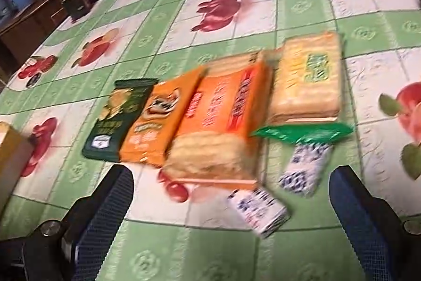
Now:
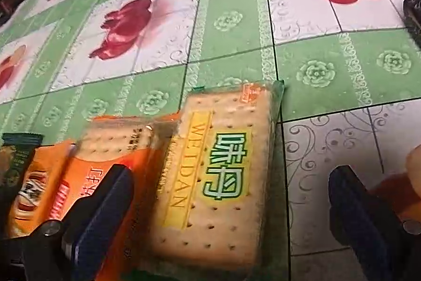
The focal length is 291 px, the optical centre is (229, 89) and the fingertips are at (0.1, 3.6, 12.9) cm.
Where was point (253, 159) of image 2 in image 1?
[332, 64]
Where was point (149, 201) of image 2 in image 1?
[268, 91]
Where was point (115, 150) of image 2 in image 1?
[239, 66]
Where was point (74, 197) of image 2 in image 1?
[208, 97]
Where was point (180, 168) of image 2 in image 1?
[289, 71]
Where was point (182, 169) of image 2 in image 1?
[290, 71]
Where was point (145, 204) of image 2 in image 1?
[261, 95]
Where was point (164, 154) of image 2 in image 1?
[273, 71]
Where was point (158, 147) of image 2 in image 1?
[267, 66]
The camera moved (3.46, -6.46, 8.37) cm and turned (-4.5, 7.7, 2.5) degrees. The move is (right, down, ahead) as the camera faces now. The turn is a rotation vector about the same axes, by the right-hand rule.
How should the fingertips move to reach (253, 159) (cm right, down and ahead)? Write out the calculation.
In image 1: (332, 64)
Lens distortion: small
With the camera's turn undone = (332, 64) rotated by (4.5, -7.7, -2.5) degrees = (289, 39)
Disparity in y = 39 - 159 = -120 px
Pixels from centre = 39 - 89 = -50 px
Depth = (focal length · move down - pixels from centre · move ahead) / disparity = (291 · (-6.46) - (-50) · 8.37) / (-120) = (-1879.86 - (-418.5)) / (-120) = -1461.36 / (-120) = 12.2 cm
Right of the camera = (x - centre x) · depth / focal length = (253 - 229) · 12.2 / 291 = 1.0 cm
Down from the camera = (y - centre y) · depth / focal length = (159 - 89) · 12.2 / 291 = 2.9 cm
Offset = (right, down, depth) - fingertips = (1.0, 2.9, 12.2) - (0.1, 3.6, 12.9) = (0.9, -0.7, -0.7) cm
Between the fingers? yes
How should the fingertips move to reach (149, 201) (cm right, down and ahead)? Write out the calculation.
In image 1: (268, 91)
Lens distortion: significant, but it mostly cancels in the depth
With the camera's turn undone = (268, 91) rotated by (4.5, -7.7, -2.5) degrees = (228, 67)
Disparity in y = 67 - 201 = -134 px
Pixels from centre = 67 - 89 = -22 px
Depth = (focal length · move down - pixels from centre · move ahead) / disparity = (291 · (-6.46) - (-22) · 8.37) / (-134) = (-1879.86 - (-184.14)) / (-134) = -1695.72 / (-134) = 12.7 cm
Right of the camera ≈ -3.8 cm
Down from the camera ≈ 5.3 cm
Offset = (right, down, depth) - fingertips = (-3.8, 5.3, 12.7) - (0.1, 3.6, 12.9) = (-3.9, 1.7, -0.2) cm
Between the fingers? maybe
